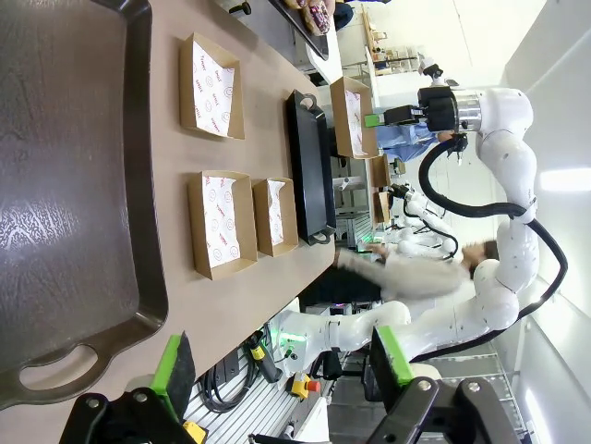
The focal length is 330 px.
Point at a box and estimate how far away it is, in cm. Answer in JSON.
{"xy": [241, 187], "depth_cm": 53.9}
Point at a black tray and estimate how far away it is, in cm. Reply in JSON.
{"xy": [83, 277], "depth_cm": 27.2}
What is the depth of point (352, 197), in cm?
298.0
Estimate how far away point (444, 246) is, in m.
2.427
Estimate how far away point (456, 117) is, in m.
0.554
